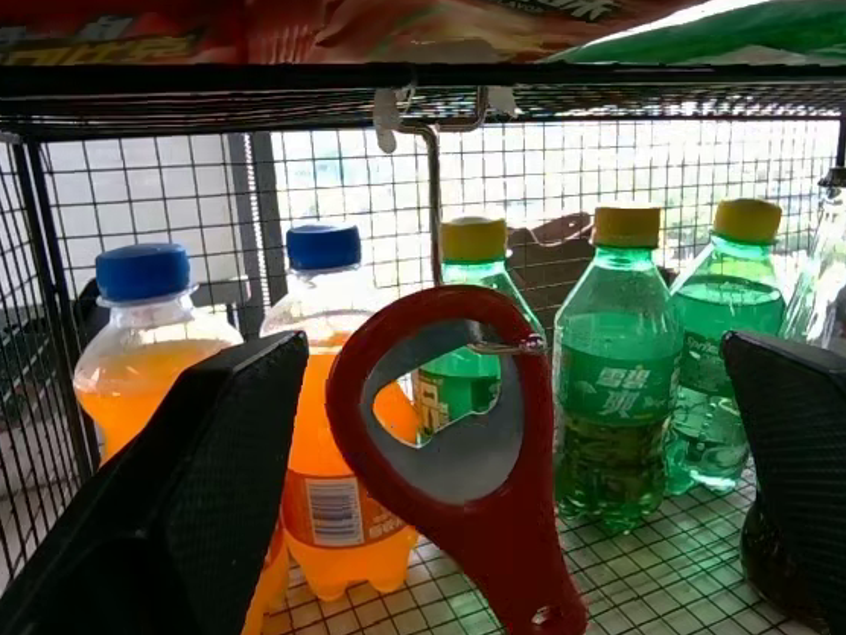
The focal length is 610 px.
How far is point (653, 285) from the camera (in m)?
0.284
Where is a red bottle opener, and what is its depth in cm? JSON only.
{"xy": [492, 526], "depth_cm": 13.7}
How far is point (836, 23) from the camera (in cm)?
11.5
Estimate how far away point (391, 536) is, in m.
0.251
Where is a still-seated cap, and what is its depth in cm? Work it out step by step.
Location: (140, 271)
Edges: (138, 244), (147, 299)
Apparent size = √((147 − 138)² + (299 − 244)²) = 56 px
Actual size ≈ 2.0 cm
Distance from the camera = focal length × actual size / apparent size = 610 × 2.0 / 56 = 21.8 cm
